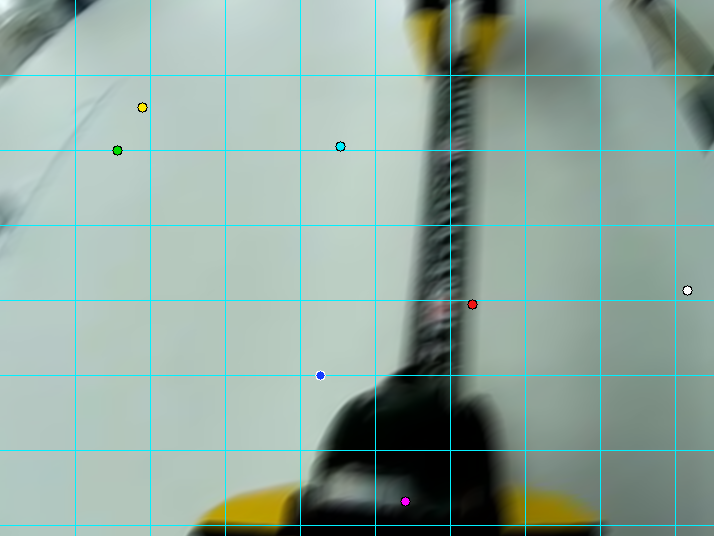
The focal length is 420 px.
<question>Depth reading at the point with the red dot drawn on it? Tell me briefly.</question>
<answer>19.3 centimeters, roughly.</answer>
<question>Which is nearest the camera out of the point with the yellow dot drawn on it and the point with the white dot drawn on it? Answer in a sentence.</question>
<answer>It's the point with the white dot drawn on it.</answer>
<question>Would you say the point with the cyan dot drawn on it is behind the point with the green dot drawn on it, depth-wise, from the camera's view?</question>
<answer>No.</answer>
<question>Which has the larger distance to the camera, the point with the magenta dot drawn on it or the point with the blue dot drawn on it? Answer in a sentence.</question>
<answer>It's the point with the blue dot drawn on it.</answer>
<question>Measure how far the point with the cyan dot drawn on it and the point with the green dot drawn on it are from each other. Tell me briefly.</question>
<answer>Straight line: 21.9 centimeters.</answer>
